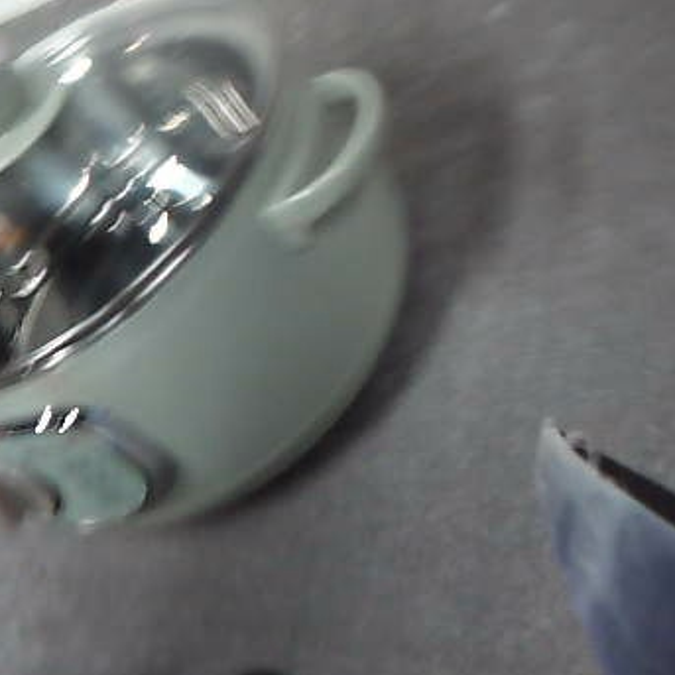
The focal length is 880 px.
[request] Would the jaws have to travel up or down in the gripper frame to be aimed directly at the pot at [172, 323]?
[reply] down
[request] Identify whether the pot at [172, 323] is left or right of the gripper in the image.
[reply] left
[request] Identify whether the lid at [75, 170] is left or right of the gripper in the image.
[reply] left
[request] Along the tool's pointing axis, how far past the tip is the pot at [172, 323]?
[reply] 16.8 centimeters
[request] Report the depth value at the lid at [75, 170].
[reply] 48.7 centimeters
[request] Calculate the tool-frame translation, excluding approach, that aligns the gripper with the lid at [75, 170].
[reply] left 9.6 centimeters; down 4.9 centimeters
